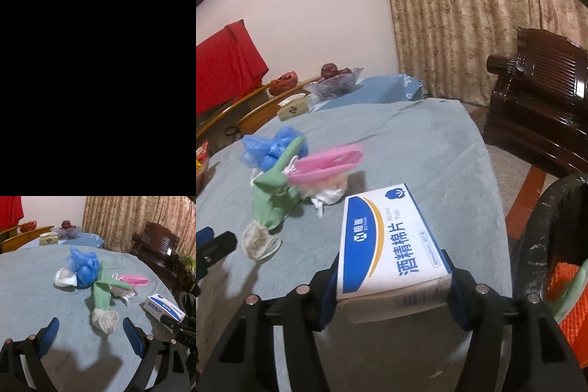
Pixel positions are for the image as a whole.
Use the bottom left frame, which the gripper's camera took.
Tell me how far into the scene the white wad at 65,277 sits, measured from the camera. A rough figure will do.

It's 19 cm away.

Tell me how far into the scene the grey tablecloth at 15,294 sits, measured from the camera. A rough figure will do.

It's 17 cm away.

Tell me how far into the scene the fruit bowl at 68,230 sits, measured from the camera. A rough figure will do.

It's 49 cm away.

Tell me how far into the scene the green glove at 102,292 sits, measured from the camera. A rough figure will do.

It's 17 cm away.

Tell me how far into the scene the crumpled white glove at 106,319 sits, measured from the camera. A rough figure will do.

It's 14 cm away.

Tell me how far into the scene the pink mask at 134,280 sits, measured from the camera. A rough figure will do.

It's 19 cm away.

